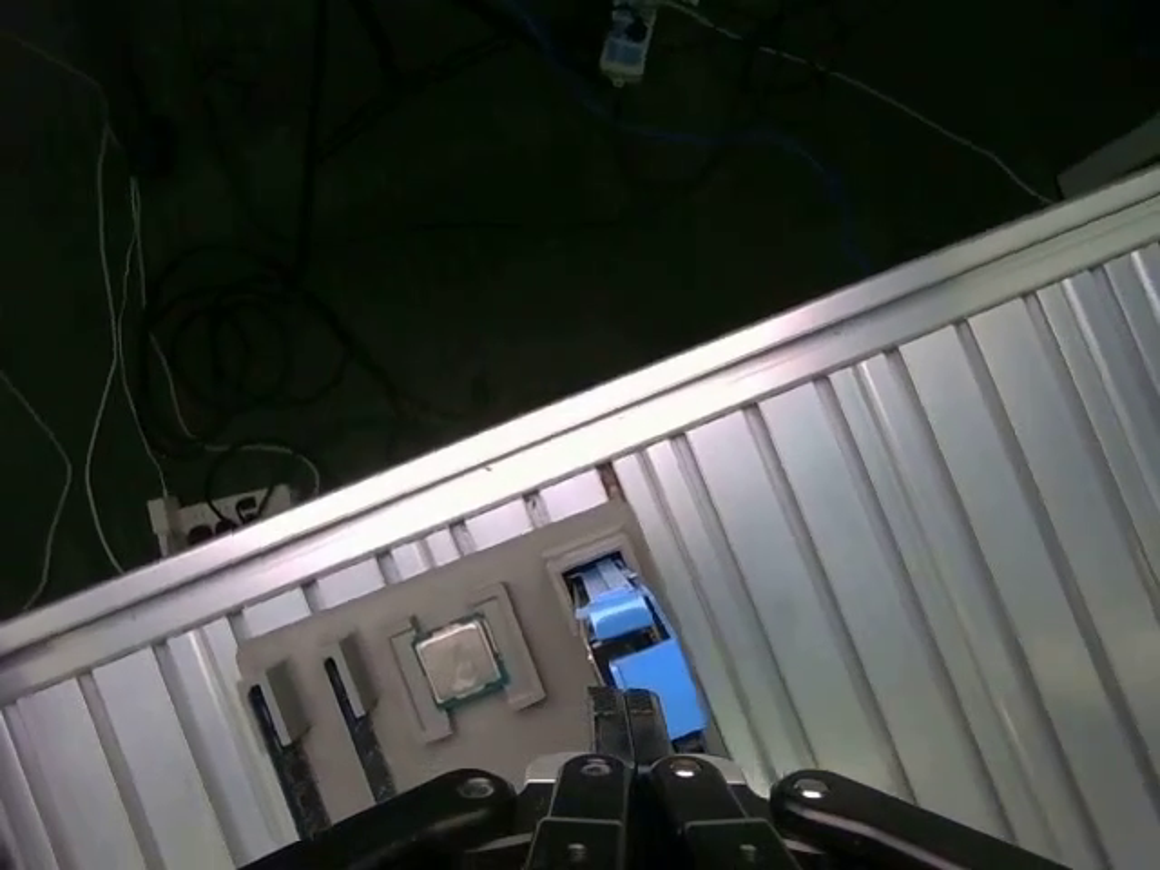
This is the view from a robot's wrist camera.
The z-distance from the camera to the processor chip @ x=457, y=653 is 13.2in.
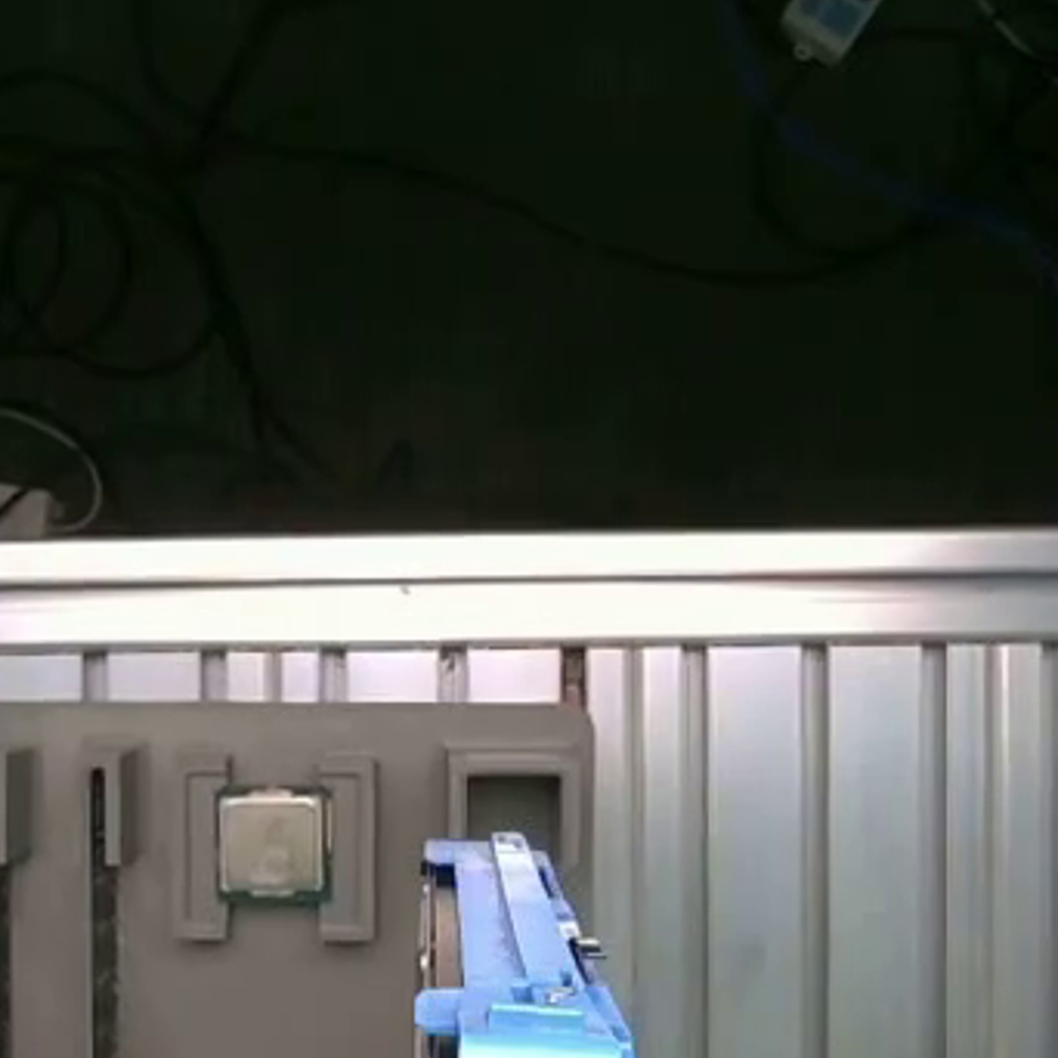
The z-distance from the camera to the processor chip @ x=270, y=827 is 15.3in.
